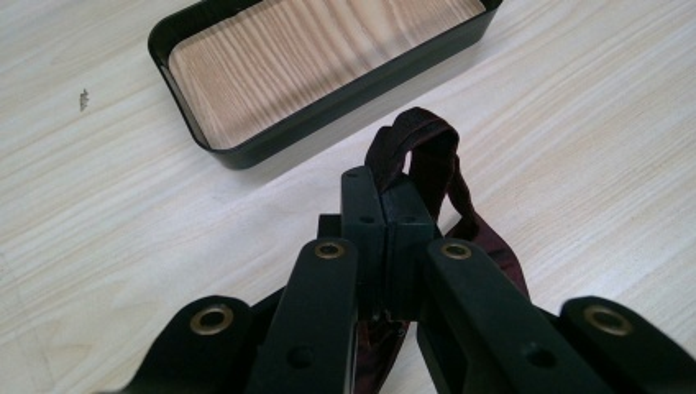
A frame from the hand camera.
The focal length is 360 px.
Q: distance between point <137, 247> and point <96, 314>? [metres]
approx. 0.041 m
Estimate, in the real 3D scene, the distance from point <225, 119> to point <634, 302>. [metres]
approx. 0.251 m
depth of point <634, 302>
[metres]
approx. 0.189 m
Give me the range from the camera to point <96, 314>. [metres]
approx. 0.196 m
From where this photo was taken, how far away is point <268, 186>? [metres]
approx. 0.213 m
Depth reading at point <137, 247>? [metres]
approx. 0.205 m
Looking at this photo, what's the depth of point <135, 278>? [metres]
approx. 0.201 m
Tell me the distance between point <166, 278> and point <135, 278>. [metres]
approx. 0.018 m
